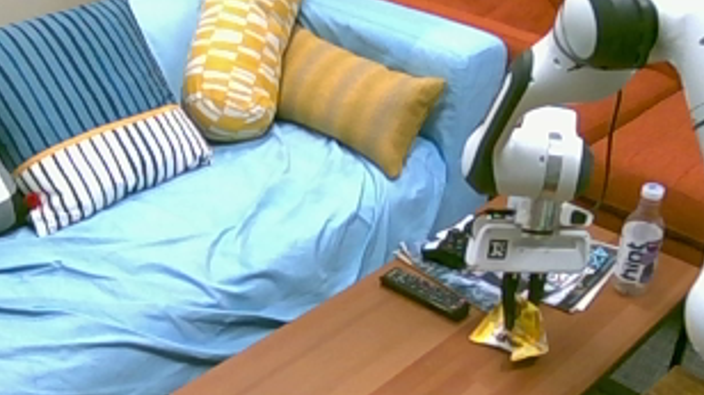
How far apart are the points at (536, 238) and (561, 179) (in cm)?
16.3
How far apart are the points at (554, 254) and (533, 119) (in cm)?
21.5
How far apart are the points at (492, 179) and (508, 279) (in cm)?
21.5
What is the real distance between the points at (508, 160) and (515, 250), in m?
0.192
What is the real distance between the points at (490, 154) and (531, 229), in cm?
19.7
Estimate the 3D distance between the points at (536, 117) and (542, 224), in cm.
15.9
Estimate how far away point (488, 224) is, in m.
1.361
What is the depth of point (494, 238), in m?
1.369
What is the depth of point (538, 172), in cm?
124.2
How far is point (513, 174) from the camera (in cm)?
124.3
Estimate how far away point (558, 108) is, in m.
1.313
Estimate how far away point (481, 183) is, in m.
1.255
